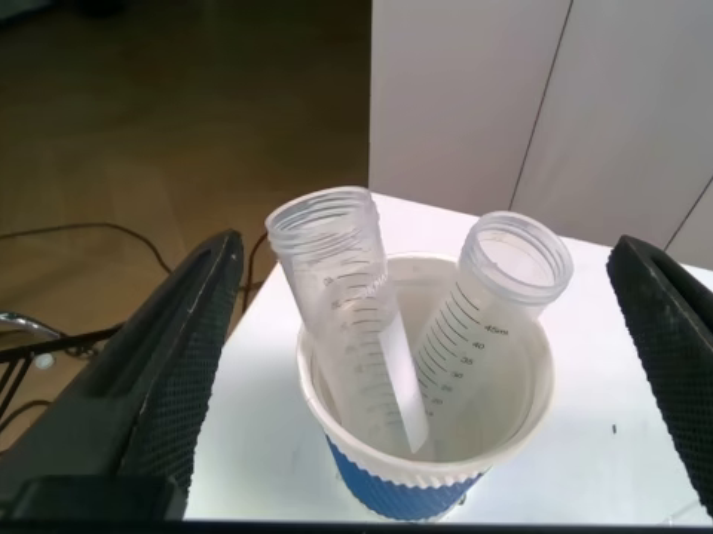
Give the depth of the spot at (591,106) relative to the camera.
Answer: 100.5 cm.
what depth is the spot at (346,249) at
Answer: 12.8 cm.
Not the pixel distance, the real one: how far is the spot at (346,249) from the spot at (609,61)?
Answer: 103.4 cm.
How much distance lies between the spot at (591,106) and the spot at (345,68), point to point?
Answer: 131.9 cm.
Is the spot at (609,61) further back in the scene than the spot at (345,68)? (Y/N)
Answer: N.
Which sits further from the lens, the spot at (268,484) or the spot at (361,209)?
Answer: The spot at (268,484).
